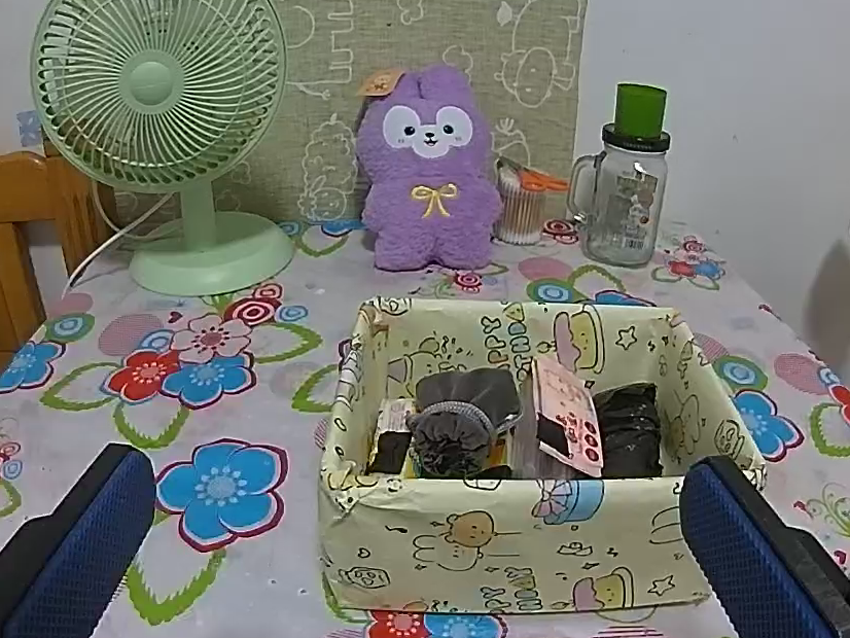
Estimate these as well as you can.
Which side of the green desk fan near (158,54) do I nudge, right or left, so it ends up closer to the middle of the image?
Left.
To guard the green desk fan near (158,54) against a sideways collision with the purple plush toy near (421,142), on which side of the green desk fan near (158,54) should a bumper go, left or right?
Right.
